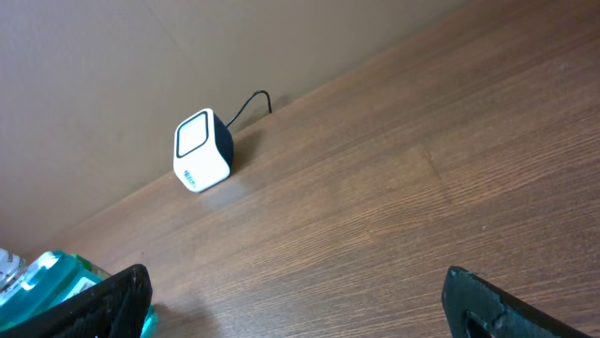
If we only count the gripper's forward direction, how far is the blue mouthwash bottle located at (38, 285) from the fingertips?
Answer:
135 mm
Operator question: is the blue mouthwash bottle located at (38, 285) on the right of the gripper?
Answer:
no
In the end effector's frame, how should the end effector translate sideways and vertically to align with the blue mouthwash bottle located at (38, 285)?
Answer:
240 mm to the left and 144 mm down
